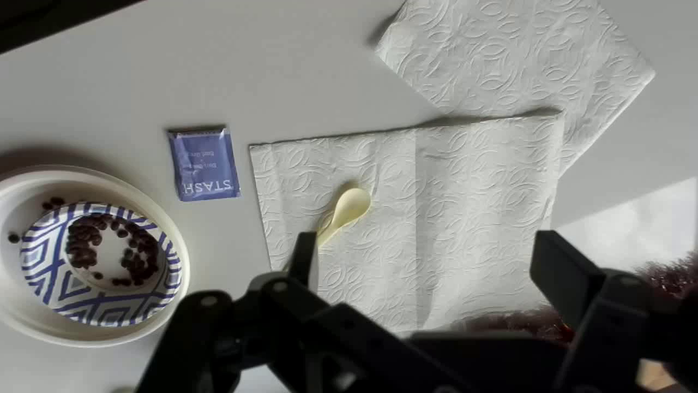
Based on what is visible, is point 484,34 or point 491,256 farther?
point 491,256

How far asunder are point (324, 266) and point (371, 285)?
0.222ft

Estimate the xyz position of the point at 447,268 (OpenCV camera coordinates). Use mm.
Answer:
(124, 90, 519)

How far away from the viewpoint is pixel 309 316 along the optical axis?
9.7cm

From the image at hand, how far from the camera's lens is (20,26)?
1.170 feet

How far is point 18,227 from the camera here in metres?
0.413

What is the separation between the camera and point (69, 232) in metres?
0.429

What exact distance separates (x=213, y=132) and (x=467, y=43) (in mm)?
275

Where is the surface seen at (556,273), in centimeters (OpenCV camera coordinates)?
(7.2, 2.6, 14.1)

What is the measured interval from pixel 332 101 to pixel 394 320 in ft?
1.003

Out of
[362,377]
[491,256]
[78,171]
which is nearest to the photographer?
[362,377]

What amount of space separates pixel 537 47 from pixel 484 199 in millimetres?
176

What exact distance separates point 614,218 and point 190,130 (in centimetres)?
53.3

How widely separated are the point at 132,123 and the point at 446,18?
1.080 feet

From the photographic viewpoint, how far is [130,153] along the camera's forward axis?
412mm

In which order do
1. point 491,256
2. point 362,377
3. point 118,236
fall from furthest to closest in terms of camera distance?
point 491,256, point 118,236, point 362,377

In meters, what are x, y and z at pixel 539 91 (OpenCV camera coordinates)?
(0.206, -0.119, 0.439)

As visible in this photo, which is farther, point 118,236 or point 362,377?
point 118,236

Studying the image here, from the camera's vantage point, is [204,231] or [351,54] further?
[204,231]

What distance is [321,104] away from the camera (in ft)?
1.364

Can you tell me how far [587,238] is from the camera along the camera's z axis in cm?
53.7

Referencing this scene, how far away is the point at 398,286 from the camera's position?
1.714ft

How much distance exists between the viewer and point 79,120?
39.3cm
